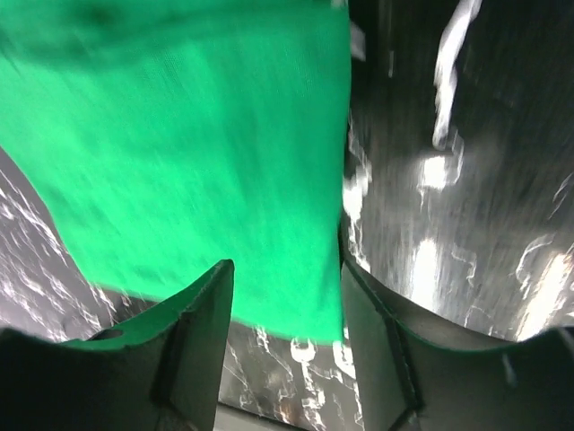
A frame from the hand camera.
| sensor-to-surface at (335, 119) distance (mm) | 136 |
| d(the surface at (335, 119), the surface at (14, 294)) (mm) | 536 |
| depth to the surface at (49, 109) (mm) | 170 |
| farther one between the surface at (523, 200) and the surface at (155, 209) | surface at (155, 209) |
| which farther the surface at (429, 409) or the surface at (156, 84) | surface at (156, 84) |
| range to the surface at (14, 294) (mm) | 472 |
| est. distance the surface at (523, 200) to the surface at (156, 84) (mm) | 158 |
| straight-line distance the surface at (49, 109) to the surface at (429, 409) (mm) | 200 |
